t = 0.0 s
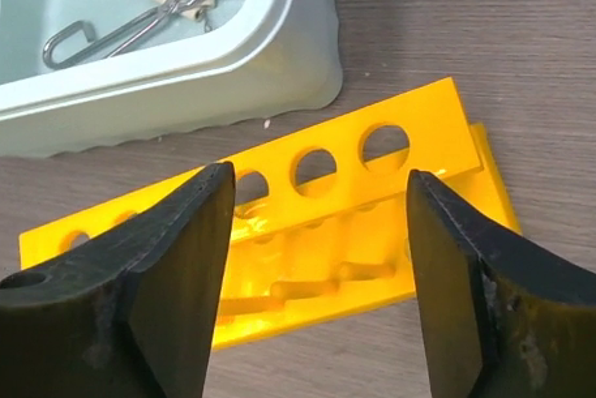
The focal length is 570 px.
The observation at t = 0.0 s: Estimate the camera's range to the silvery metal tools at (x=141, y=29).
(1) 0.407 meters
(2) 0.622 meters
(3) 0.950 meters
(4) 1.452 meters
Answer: (1)
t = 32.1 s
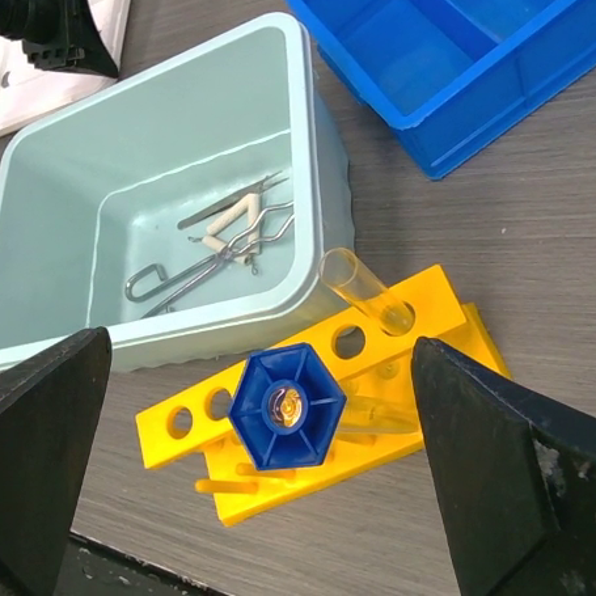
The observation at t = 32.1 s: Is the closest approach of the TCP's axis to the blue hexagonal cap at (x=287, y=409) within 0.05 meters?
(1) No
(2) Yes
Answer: (1)
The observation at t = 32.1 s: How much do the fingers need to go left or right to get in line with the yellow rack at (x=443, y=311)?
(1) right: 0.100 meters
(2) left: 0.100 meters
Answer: (1)
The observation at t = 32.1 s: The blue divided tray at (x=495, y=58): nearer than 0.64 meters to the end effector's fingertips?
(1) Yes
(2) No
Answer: (1)
